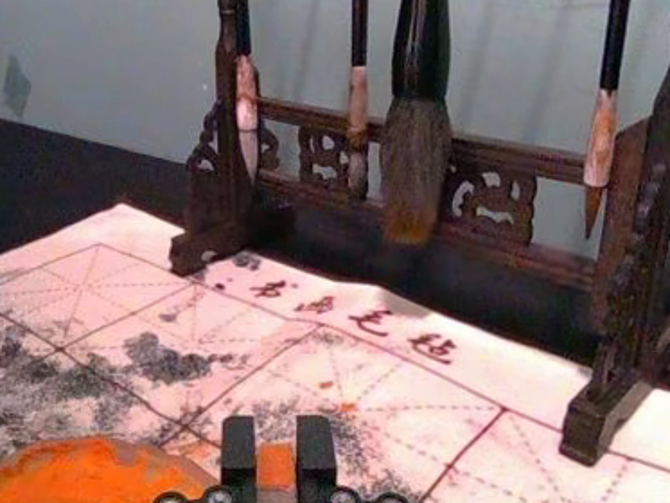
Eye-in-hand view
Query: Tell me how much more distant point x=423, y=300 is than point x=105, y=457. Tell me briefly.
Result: Around 13.9 cm deeper.
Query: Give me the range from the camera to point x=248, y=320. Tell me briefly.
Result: 39.1 cm, roughly.
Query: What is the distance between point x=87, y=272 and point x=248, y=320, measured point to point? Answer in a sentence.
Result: It comes to 12.7 cm.
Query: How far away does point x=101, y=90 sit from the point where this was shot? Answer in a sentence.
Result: The camera is 69.8 cm from point x=101, y=90.
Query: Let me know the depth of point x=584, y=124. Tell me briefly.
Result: About 42.8 cm.
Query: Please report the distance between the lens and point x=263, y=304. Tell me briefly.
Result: Approximately 40.6 cm.
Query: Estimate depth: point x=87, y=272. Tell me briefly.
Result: Looks like 44.5 cm.
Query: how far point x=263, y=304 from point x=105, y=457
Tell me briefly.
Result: Best guess: 15.5 cm.
